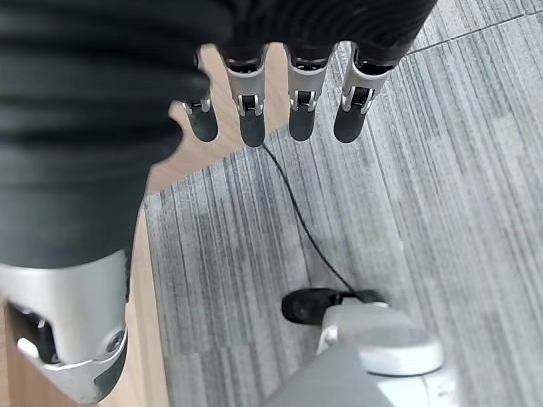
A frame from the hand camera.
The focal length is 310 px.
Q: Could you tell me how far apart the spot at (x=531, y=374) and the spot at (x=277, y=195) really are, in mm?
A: I'd say 498mm.
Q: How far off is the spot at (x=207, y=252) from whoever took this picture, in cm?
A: It's roughly 66.9cm from the lens.
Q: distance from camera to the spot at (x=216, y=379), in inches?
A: 24.6in.
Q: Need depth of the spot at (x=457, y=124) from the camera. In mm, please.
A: The camera is 603mm from the spot at (x=457, y=124).
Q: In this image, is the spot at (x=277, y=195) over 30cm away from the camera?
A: Yes.
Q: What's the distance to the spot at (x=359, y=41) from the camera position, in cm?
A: The depth is 10.5cm.
